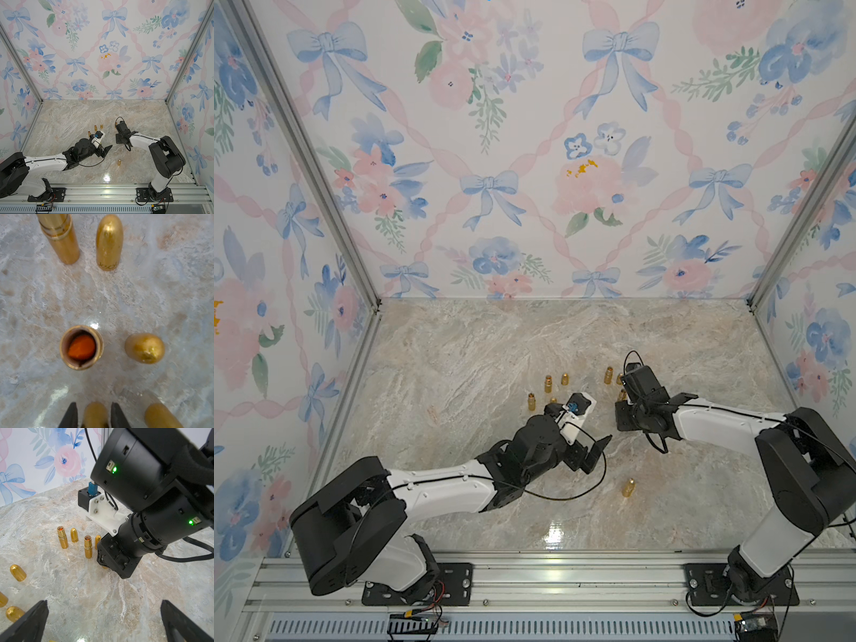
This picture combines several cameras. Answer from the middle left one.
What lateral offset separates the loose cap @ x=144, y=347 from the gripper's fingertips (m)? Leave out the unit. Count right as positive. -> +0.026
